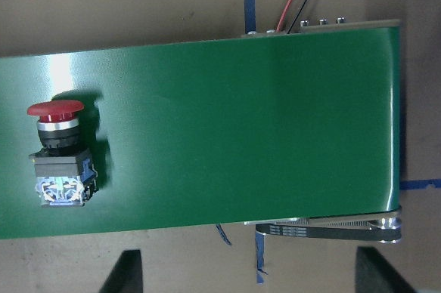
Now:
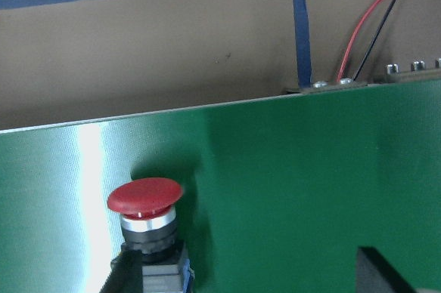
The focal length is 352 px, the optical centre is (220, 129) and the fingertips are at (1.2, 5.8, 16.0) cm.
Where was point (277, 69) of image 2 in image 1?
[229, 27]
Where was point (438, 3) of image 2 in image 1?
out of view
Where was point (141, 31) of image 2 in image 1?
out of view
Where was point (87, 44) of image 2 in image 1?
out of view
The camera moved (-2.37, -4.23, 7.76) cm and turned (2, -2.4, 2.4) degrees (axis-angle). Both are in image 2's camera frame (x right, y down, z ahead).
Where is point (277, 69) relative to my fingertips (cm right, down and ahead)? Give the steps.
Same point in image 1: (229, 27)
Lens distortion: small
With the camera's turn undone = (229, 27) rotated by (-2, 2.4, -2.4) degrees = (240, 39)
Shift in x = 240 − 277 = -37 px
Pixels from centre = 240 − 220 = 20 px
Depth = (focal length × move right − pixels from centre × move ahead) / shift = (352 × (-2.37) − 20 × 7.76) / (-37) = (-834.24 − 155.2) / (-37) = -989.44 / (-37) = 26.7 cm
Right of the camera = (x − centre x) × depth / focal length = (277 − 220) × 26.7 / 352 = 4.3 cm
Down from the camera = (y − centre y) × depth / focal length = (69 − 129) × 26.7 / 352 = -4.6 cm
Offset = (right, down, depth) − fingertips = (4.3, -4.6, 26.7) − (1.2, 5.8, 16.0) = (3.1, -10.4, 10.7) cm
Would the fingertips close on that exact spot? no
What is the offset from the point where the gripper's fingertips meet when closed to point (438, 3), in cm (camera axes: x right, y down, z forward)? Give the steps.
Same point in image 1: out of view, so can't triangulate
Depth by eye ≈ 25.2 cm
Right of the camera = (x − centre x) × depth / focal length = (438 − 220) × 25.2 / 352 = 15.6 cm
Down from the camera = (y − centre y) × depth / focal length = (3 − 129) × 25.2 / 352 = -9.0 cm
Offset = (right, down, depth) − fingertips = (15.6, -9.0, 25.2) − (1.2, 5.8, 16.0) = (14.4, -14.8, 9.2) cm
Would the fingertips close on that exact spot? no
